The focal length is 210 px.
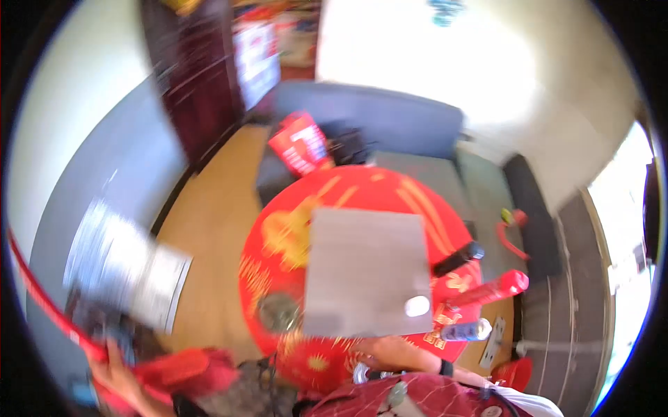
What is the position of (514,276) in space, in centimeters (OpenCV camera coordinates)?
(46.8, 17.1, 38.8)

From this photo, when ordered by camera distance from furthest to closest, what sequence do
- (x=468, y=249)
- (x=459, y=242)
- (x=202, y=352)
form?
(x=459, y=242) > (x=468, y=249) > (x=202, y=352)

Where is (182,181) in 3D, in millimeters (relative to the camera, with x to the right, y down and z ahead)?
(-1192, -229, 1357)

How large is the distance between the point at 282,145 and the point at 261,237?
0.467 metres

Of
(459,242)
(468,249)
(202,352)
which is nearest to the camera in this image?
(202,352)

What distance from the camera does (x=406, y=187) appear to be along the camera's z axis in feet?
2.908

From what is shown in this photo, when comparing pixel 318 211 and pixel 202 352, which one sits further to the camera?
pixel 318 211

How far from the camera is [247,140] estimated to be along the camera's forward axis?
1673 mm

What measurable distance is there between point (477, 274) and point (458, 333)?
1.064ft

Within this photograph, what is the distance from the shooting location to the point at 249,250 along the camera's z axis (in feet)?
2.317

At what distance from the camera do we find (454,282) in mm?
692

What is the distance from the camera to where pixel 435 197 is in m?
0.867

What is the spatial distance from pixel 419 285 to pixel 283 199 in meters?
0.596

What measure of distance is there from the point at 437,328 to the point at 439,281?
0.178 metres

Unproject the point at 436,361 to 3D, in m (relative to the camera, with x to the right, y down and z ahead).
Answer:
(0.188, 0.280, 0.287)

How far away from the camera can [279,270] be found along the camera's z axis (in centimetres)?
67.8

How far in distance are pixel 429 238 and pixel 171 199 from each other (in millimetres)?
1683

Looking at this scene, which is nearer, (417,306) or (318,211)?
(417,306)

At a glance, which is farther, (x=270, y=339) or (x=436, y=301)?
(x=436, y=301)

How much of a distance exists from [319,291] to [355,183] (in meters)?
0.458

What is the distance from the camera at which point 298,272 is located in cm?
67.3

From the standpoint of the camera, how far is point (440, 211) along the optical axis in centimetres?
81.5

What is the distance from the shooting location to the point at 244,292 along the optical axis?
24.51 inches
